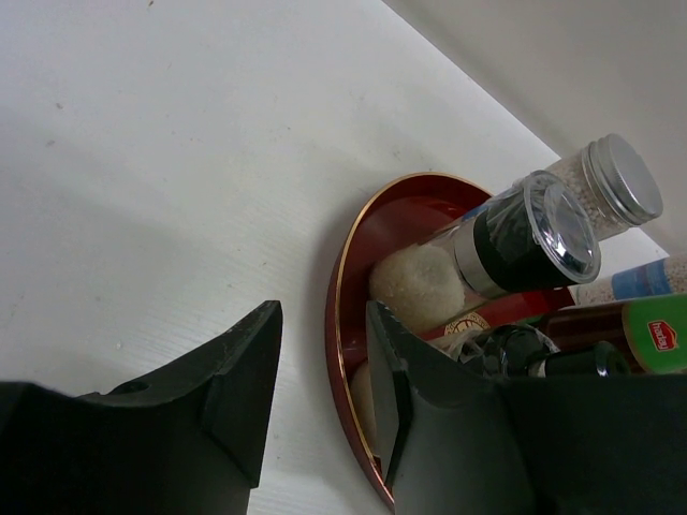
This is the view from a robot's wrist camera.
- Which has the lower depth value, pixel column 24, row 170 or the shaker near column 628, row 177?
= pixel column 24, row 170
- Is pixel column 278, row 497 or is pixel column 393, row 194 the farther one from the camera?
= pixel column 393, row 194
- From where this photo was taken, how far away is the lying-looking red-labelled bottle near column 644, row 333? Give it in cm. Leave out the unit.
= 22
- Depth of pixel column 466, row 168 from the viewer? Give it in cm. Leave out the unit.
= 44
